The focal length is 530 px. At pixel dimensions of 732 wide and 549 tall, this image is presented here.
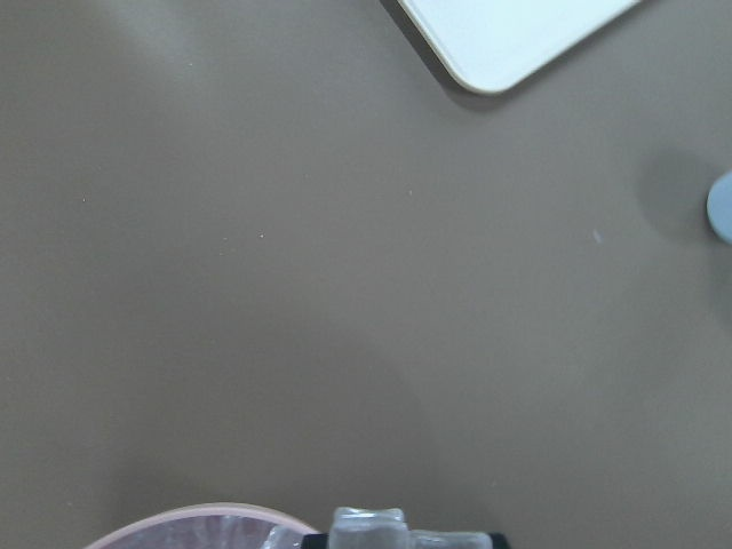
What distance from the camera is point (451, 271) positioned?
39.1 centimetres

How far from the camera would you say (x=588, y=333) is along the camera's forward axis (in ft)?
1.329

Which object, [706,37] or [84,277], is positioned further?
[706,37]

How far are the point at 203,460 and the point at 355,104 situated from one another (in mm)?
270

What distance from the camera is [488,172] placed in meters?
0.408

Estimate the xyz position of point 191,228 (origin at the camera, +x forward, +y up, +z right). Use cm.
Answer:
(36.1, 3.4, -11.9)

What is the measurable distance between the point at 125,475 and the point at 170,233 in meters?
0.157

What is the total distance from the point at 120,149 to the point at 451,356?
0.270 meters

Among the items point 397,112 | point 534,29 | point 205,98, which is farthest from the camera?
point 534,29

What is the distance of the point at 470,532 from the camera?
36.9 cm

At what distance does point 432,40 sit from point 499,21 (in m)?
0.067

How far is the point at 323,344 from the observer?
36.7 centimetres

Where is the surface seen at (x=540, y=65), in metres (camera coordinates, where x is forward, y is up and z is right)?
(0.417, 0.166, 0.136)

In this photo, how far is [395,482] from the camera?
0.364 meters

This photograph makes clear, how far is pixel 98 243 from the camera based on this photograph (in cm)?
34.9

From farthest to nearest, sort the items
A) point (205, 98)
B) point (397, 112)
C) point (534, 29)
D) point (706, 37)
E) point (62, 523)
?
point (706, 37)
point (534, 29)
point (397, 112)
point (205, 98)
point (62, 523)

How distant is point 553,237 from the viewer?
41.0 cm

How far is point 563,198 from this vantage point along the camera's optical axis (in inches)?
16.40

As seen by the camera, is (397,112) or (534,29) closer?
(397,112)

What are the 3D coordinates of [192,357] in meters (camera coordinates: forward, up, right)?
(0.350, -0.053, -0.114)

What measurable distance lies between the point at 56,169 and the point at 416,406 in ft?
0.952

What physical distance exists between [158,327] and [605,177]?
355 millimetres

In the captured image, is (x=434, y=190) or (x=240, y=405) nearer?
(x=240, y=405)
